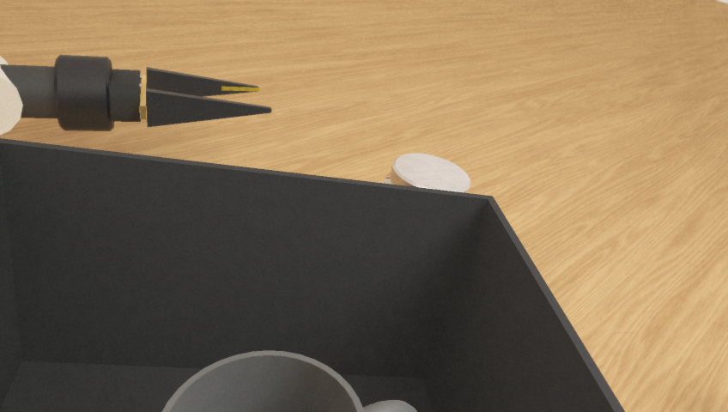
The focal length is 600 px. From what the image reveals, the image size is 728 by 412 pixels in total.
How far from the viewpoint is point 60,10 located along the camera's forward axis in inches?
41.54

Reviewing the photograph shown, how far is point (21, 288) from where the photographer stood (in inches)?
15.00

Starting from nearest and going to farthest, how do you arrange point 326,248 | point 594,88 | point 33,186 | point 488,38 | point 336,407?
1. point 336,407
2. point 33,186
3. point 326,248
4. point 594,88
5. point 488,38

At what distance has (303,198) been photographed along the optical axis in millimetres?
374

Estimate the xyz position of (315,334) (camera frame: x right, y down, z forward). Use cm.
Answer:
(-3.5, 9.3, 43.6)

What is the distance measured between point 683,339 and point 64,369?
0.56 m

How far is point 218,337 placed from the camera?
42.5 cm

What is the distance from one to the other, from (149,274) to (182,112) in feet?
0.81

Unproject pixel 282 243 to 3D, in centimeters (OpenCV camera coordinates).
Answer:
(-5.3, 2.4, 39.0)

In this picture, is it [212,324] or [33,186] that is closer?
[33,186]

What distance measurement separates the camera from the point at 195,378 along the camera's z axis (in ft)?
0.87

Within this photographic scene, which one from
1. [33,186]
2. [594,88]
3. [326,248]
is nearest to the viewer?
[33,186]

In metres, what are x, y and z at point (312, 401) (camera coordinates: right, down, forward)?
(-0.025, 0.094, 0.290)

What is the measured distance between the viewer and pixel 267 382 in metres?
0.29

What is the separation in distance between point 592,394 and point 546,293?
0.06 meters

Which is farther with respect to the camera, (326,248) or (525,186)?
(525,186)

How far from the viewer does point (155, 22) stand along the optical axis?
1.11 meters

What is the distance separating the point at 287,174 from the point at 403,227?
0.09m

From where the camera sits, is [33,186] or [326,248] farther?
[326,248]

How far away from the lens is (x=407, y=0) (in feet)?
5.83

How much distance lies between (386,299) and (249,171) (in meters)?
0.14

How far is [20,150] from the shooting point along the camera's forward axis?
0.33 meters

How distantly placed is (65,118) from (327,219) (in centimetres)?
33.3
